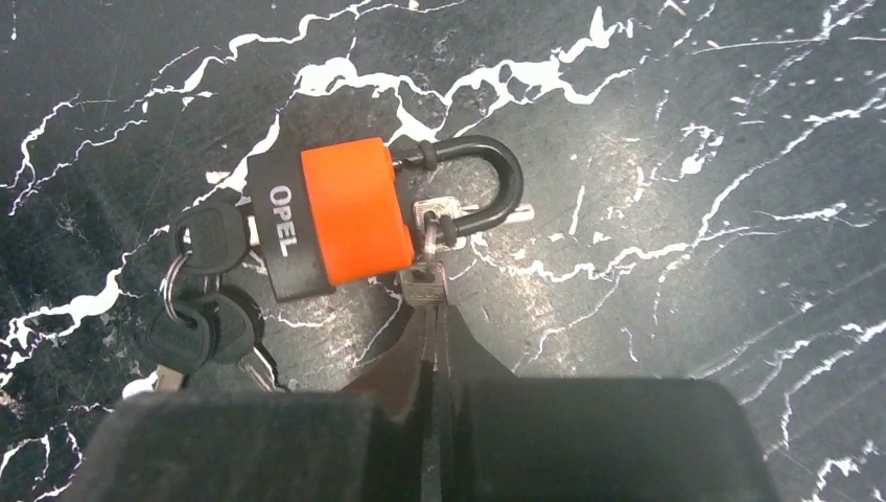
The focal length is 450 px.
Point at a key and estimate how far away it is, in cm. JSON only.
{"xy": [213, 222], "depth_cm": 13.9}
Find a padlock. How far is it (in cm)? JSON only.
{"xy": [330, 227], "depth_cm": 13.1}
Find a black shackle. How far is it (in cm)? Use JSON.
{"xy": [422, 156], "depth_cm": 15.3}
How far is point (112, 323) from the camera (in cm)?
15.2
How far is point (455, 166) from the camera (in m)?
0.155
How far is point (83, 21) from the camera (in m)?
0.145
